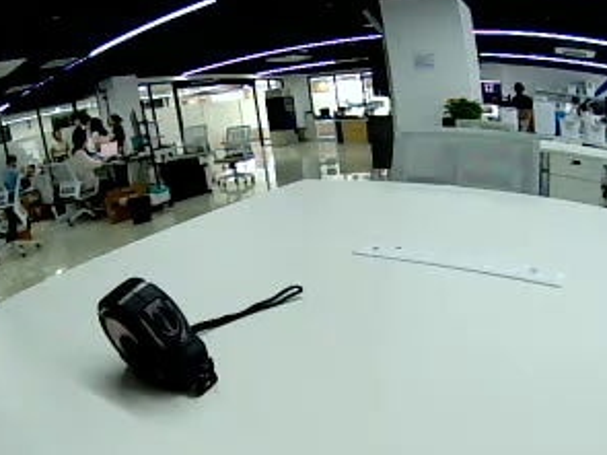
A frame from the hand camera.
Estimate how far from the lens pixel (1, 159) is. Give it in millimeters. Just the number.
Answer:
4697
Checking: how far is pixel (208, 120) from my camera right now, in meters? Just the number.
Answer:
5.617
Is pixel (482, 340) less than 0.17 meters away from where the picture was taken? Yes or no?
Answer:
no
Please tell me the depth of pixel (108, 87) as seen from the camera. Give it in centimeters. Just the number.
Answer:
519.0
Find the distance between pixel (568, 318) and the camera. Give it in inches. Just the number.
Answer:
15.8
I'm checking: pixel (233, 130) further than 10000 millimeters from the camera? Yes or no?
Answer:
no
